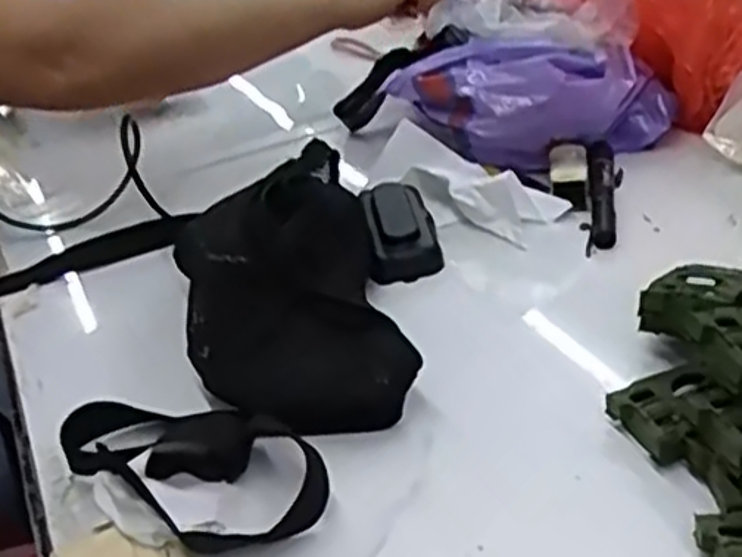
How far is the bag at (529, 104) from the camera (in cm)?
72.0
